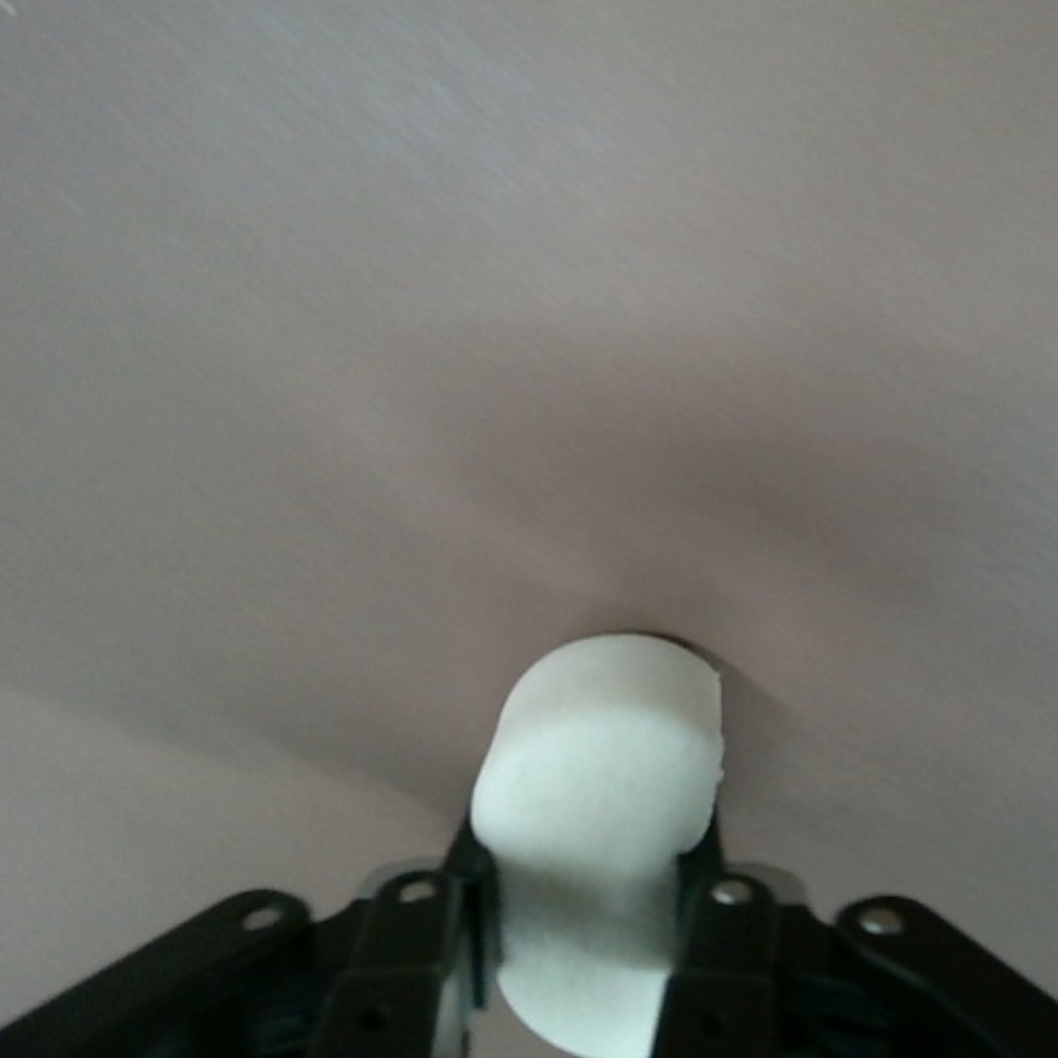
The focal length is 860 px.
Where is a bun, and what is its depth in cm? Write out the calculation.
Pixel: (598, 846)
Edges: (470, 809), (678, 862)
Apparent size = √((678 - 470)² + (862 - 809)²) = 215 px
Physical size ≈ 3.3 cm
Depth = focal length · physical size / apparent size = 860 · 3.3 / 215 = 13.2 cm
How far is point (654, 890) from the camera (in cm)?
12.8
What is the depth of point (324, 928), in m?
0.117
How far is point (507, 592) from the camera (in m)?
0.151
